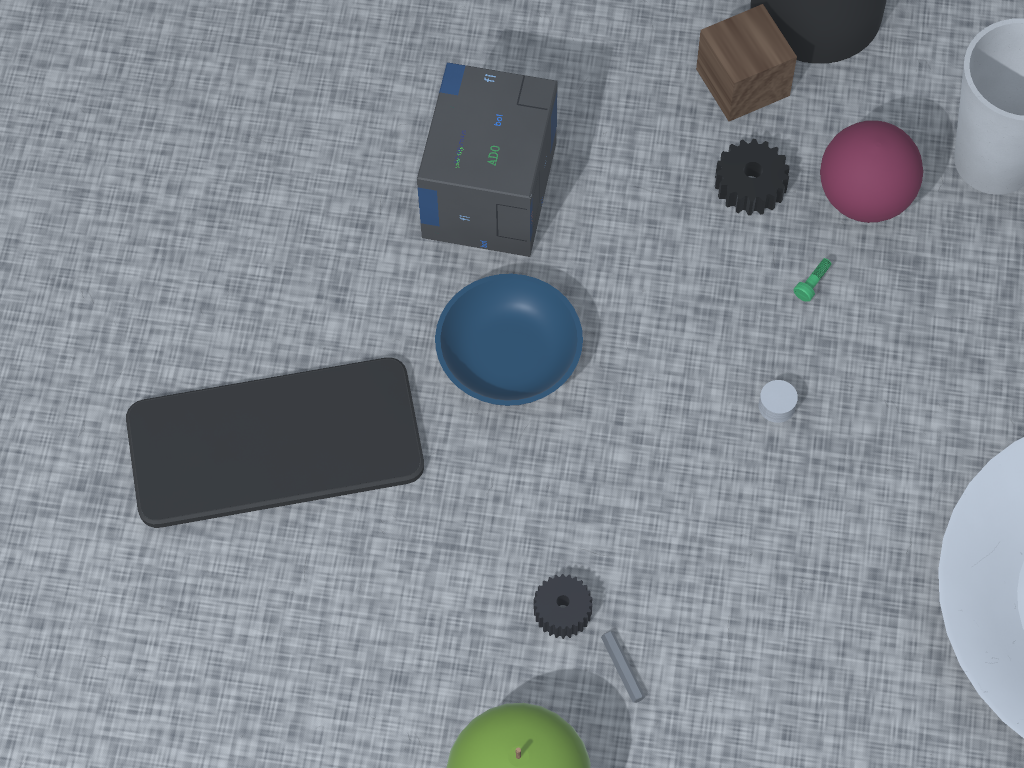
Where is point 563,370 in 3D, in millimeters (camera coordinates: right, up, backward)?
(28, 7, -1271)

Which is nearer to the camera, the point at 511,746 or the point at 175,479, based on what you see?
the point at 511,746

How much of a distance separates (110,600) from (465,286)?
25.5 cm

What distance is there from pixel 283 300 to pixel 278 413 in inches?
2.91

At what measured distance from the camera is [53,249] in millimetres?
1322

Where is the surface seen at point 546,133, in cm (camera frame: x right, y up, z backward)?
(1.9, 13.7, -128.3)

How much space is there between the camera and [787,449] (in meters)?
1.265

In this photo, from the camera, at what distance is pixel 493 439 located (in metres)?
1.269

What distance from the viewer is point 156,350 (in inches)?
50.94

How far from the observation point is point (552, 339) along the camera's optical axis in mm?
1289

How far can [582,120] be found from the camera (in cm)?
135.7

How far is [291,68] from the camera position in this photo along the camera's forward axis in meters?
1.374

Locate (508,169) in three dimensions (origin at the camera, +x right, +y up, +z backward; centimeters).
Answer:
(-0.2, 11.6, -126.6)

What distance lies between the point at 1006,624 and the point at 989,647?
0.063 ft

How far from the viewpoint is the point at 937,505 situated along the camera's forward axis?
1.250m

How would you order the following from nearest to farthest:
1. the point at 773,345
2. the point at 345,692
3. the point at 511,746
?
1. the point at 511,746
2. the point at 345,692
3. the point at 773,345

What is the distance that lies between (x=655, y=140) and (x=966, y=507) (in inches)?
11.21

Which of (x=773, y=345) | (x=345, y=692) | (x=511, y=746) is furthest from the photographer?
(x=773, y=345)

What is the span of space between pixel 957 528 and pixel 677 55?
13.26 inches

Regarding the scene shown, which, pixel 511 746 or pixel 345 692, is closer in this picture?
pixel 511 746

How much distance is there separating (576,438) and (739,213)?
16.8 centimetres

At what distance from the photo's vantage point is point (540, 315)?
4.244 feet
